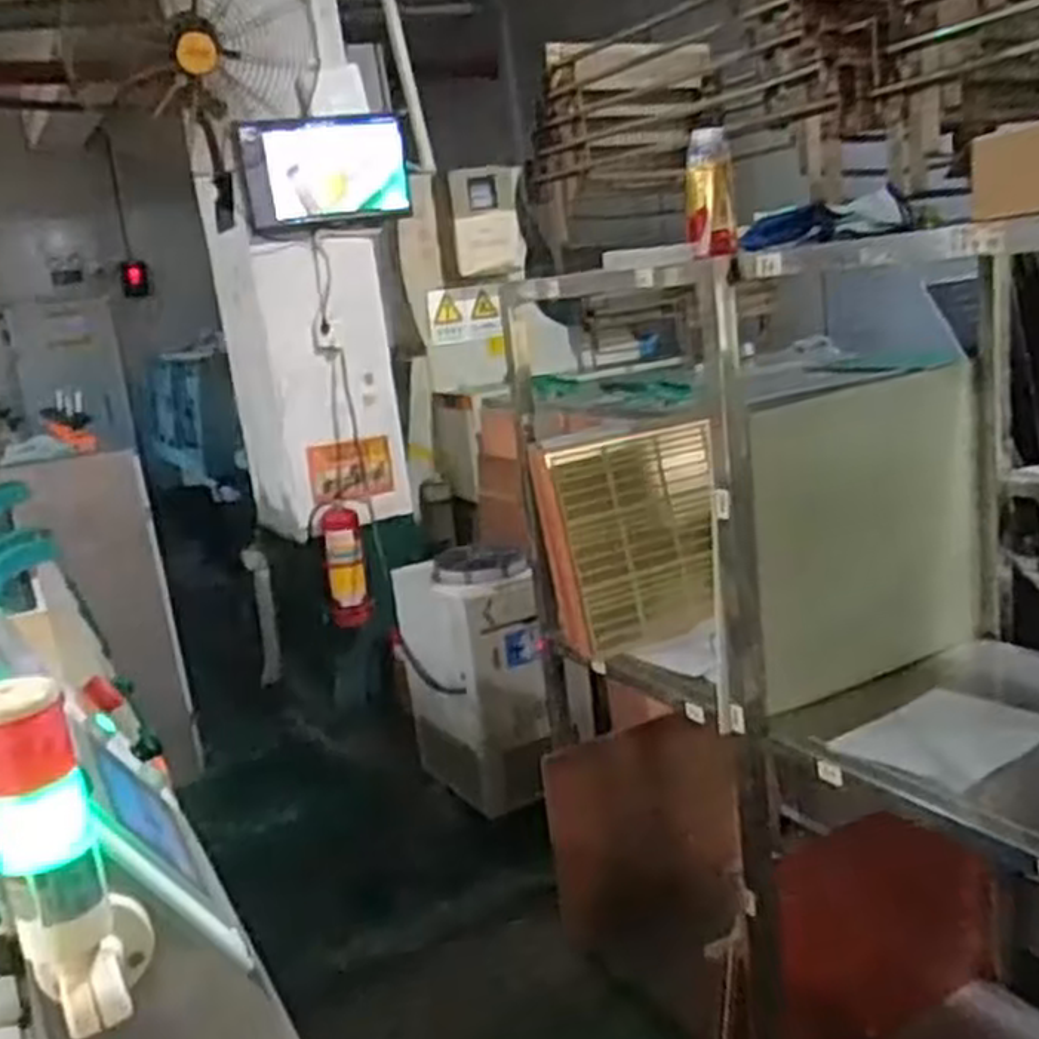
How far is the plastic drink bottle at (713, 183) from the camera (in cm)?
154.4
